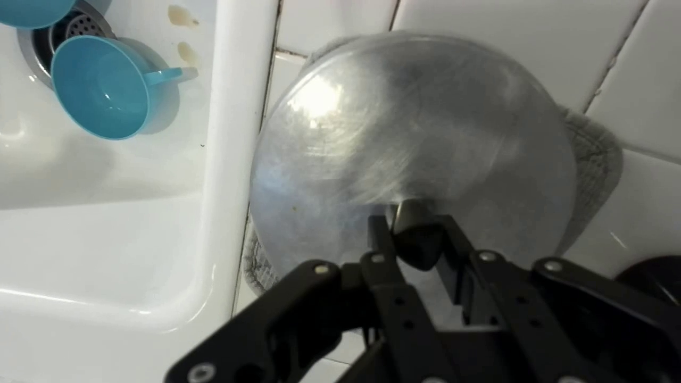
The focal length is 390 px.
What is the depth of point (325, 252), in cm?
18.8
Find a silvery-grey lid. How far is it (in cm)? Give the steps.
Position in the image: (426, 122)
Endpoints: (254, 157), (569, 144)
Apparent size = √((569 − 254)² + (157 − 144)²) = 315 px
Physical size ≈ 13.8 cm
Depth = focal length × physical size ÷ apparent size = 390 × 13.8 ÷ 315 = 17.1 cm
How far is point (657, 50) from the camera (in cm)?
18.8
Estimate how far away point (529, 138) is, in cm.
16.5
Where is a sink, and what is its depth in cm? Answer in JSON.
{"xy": [233, 160], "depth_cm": 23.4}
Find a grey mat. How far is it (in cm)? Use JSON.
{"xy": [595, 165], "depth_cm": 20.5}
